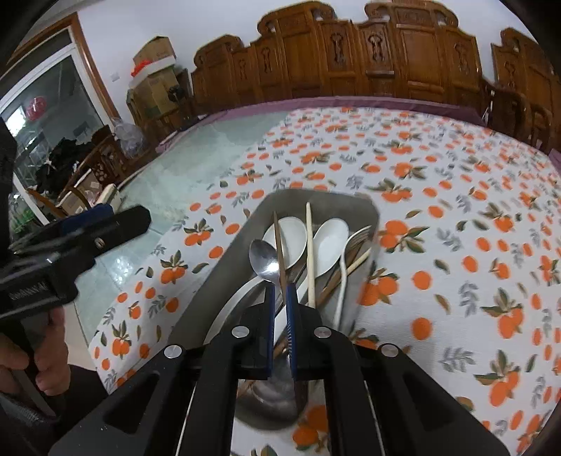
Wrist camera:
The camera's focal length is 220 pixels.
distance from camera to the steel tray at (x=224, y=276)? Reply in plain English. -> The camera sees the steel tray at (x=224, y=276) at a depth of 19.6 cm.
From where this photo was taken, how far away is pixel (x=107, y=281)? Reply in plain English. -> Relative to the camera, pixel (x=107, y=281) sits at a depth of 31.9 cm.
So how far away from us is pixel (x=266, y=417) in this picture? Reply in plain English. -> The depth of pixel (x=266, y=417) is 12.9 cm.
Please identify which of pixel (x=282, y=323) and pixel (x=102, y=251) is nearest the camera. Reply in plain English. -> For pixel (x=282, y=323) versus pixel (x=102, y=251), closer to the camera is pixel (x=102, y=251).
Measured from the camera, is pixel (x=98, y=178) farther than pixel (x=402, y=215)? -> Yes.
What's the length of the vector from pixel (x=107, y=281) to the steel tray at (x=224, y=276)? Reply in plain English. -> The distance separating pixel (x=107, y=281) and the steel tray at (x=224, y=276) is roughly 31.6 cm.
depth from camera for pixel (x=351, y=362)
Reply in plain English. -> Pixel (x=351, y=362) is at a depth of 6.1 cm.
